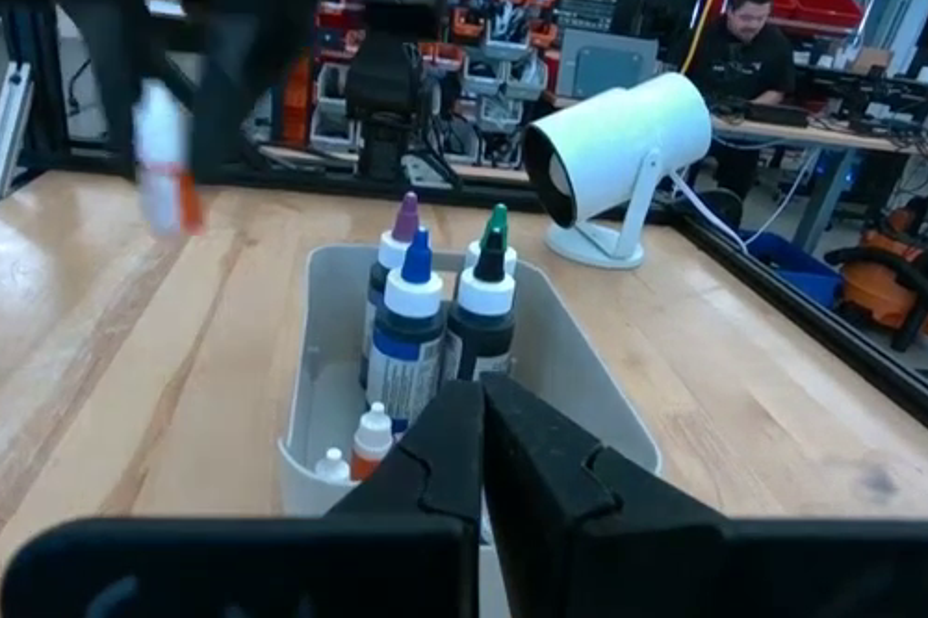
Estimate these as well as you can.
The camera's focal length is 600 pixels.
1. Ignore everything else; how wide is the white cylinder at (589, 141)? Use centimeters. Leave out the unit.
8.3
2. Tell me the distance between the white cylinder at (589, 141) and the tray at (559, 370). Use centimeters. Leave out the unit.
28.9
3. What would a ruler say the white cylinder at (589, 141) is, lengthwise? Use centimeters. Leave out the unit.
17.1
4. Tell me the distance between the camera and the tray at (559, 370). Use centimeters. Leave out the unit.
32.1
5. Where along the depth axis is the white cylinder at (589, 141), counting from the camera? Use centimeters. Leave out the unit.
53.7
